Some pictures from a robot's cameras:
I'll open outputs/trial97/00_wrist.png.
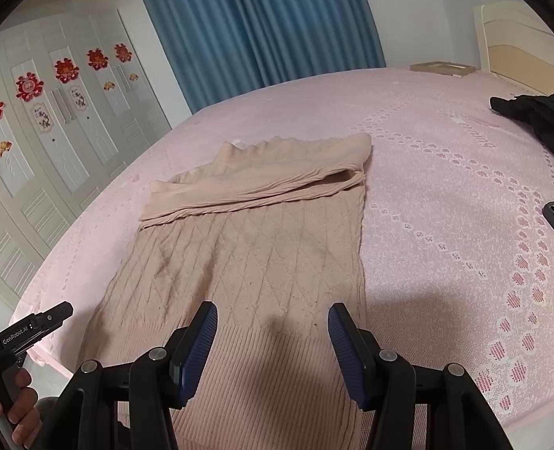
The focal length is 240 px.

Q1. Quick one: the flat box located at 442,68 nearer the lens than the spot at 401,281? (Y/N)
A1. N

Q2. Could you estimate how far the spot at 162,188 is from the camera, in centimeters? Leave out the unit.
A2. 43.6

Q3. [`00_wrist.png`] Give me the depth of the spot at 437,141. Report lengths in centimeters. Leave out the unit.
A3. 34.8

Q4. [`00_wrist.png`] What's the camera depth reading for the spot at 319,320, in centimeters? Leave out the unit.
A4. 16.1

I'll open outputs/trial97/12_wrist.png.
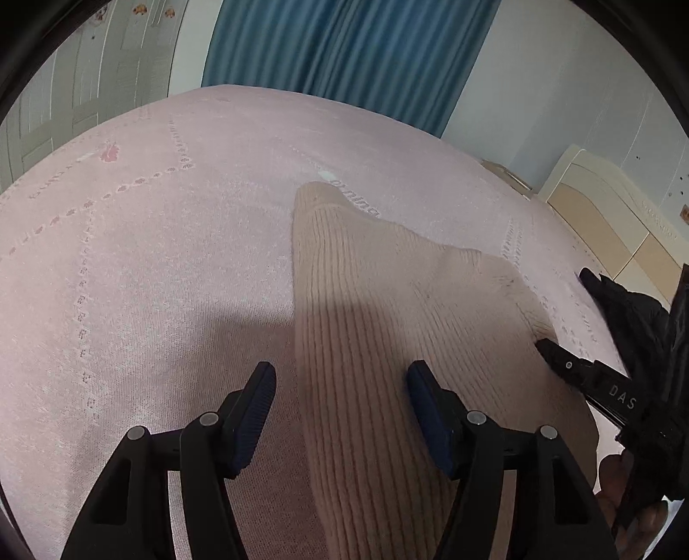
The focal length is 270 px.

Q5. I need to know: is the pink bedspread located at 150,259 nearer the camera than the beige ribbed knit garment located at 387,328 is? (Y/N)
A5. N

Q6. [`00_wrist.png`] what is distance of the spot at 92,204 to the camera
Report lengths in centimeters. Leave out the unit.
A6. 73.6

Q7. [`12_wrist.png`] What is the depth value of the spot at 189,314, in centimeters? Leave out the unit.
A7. 15.5

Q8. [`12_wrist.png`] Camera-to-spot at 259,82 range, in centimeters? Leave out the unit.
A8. 138.2

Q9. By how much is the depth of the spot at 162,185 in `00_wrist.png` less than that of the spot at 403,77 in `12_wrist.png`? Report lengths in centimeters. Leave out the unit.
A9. 92.4

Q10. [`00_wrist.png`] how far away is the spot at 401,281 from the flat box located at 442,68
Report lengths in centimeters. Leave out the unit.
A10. 144.0

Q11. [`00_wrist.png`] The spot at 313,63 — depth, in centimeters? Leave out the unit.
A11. 178.8

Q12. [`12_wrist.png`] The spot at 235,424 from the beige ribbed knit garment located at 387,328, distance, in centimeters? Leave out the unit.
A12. 9.0

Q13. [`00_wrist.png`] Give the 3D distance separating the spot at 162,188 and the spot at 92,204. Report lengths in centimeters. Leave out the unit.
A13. 56.3

